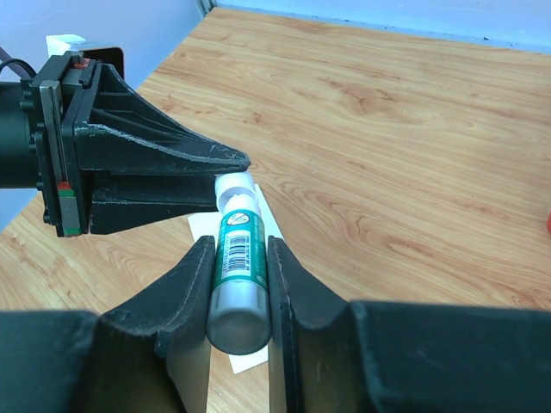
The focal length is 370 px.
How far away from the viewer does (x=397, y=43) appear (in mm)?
606

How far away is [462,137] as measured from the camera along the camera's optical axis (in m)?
0.488

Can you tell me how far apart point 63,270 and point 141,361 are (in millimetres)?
559

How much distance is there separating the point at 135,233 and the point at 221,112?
0.247 m

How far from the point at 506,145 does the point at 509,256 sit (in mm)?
146

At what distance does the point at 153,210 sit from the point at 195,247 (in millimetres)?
66

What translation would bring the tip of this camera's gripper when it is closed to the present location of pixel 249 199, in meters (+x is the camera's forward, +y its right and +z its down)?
(0.020, 0.009, -0.020)

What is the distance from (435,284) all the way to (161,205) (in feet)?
1.062

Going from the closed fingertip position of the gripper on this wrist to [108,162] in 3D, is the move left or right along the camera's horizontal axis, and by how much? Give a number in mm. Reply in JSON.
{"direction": "left", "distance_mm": 56}

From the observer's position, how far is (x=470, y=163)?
18.35 inches

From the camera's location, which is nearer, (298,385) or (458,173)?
(298,385)

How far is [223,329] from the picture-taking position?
10.4cm

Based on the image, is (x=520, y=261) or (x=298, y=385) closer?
(x=298, y=385)

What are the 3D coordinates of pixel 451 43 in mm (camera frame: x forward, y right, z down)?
(578, 263, -245)

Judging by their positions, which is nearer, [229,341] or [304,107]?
[229,341]

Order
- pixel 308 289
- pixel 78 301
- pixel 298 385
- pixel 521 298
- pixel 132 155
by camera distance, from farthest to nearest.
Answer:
pixel 78 301
pixel 521 298
pixel 132 155
pixel 308 289
pixel 298 385

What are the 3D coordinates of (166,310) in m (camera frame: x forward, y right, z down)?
(0.077, -0.023, 0.022)

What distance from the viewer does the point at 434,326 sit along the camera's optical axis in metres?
0.034

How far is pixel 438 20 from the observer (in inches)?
23.52

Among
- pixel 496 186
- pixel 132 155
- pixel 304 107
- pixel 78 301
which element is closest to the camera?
pixel 132 155

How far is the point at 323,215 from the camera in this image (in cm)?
47.3

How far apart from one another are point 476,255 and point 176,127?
350 millimetres

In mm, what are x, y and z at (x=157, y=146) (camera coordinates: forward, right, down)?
(165, -55, -28)

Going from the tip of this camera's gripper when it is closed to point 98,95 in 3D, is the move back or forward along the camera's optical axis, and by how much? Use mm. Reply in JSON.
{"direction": "forward", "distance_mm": 40}

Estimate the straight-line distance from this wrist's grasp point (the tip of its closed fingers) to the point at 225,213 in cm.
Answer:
1.7

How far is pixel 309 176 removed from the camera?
507 millimetres

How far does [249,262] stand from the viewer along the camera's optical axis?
0.401 feet
